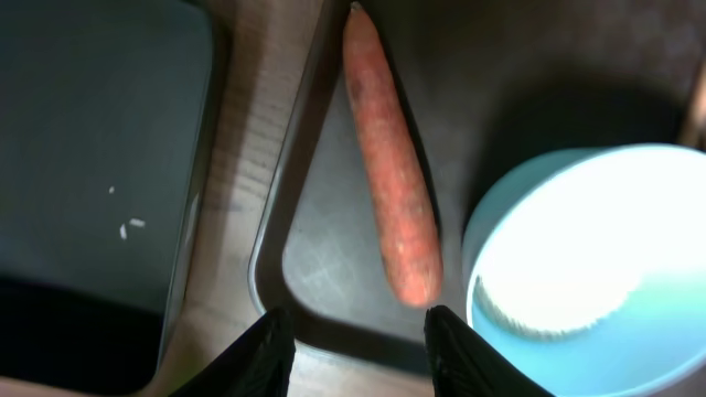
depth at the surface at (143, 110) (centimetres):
16.1
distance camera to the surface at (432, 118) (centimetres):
16.5
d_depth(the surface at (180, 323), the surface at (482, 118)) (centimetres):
3.8
